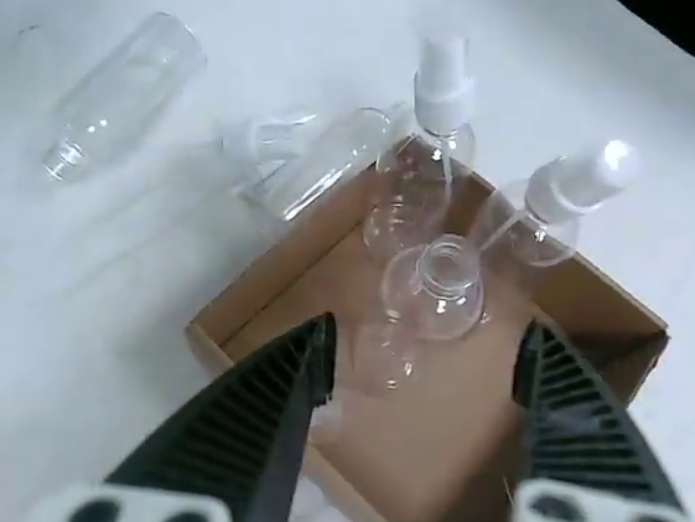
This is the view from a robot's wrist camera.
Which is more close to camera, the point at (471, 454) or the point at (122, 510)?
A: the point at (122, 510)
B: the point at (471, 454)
A

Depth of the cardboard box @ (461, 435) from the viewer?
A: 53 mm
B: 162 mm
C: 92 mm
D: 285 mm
D

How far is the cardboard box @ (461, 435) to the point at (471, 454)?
10 mm

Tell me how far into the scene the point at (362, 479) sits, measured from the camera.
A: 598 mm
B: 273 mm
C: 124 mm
B

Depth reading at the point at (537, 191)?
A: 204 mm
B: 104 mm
A

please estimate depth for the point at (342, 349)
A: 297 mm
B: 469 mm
A

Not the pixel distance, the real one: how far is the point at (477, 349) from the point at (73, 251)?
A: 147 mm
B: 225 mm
B

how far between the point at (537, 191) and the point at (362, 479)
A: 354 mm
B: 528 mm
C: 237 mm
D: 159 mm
D

